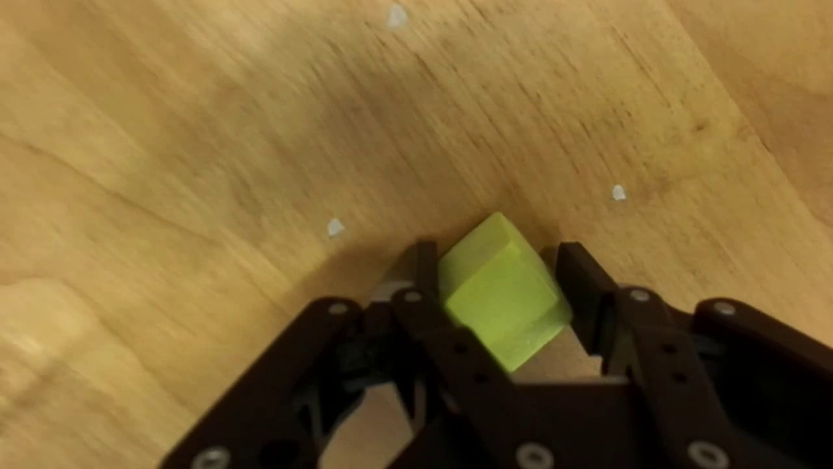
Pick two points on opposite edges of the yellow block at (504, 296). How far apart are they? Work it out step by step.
True size ≈ 4.3 cm
Edges: (458, 242), (545, 344)
Size in the image = sqrt((545 - 458)^2 + (344 - 242)^2) = 134 px
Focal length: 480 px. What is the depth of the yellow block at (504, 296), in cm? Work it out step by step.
Depth = focal length * true size / size in the image = 480 * 4.3 / 134 = 15.4 cm
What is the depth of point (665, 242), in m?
0.17
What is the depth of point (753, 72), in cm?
16.2
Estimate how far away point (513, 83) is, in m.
0.16
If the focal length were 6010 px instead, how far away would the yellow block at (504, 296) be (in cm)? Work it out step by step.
Depth = focal length * true size / size in the image = 6010 * 4.3 / 134 = 192.9 cm
